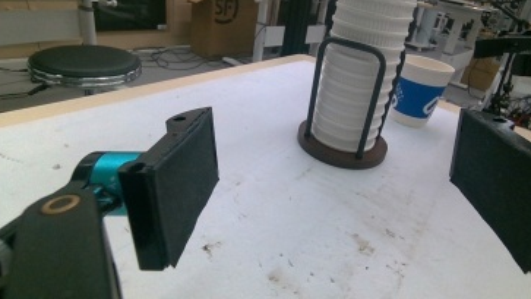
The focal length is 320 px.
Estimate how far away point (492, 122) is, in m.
0.089
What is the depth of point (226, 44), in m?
2.579
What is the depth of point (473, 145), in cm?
9.3
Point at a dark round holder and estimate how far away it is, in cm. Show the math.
Location: (360, 160)
Edges: (337, 166), (363, 44)
Span in pixels = √((363 - 337)² + (166 - 44)²) = 125 px
True span ≈ 12.7 cm
Depth = focal length · true span / span in pixels = 320 · 12.7 / 125 = 32.5 cm
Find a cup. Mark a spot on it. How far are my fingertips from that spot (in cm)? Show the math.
Where the fingertips would meet: pixel (335, 140), depth ≈ 11.2 cm
Cup: pixel (427, 74), depth ≈ 43.3 cm
Ahead = object depth - fingertip depth = 43.3 - 11.2 = 32.1 cm
Right of the fingertips ≈ 15.8 cm
Down from the fingertips ≈ -7.2 cm
Straight-line distance = √(ahead² + right² + down²) = √(32.1² + 15.8² + (-7.2)²) = 36.5 cm
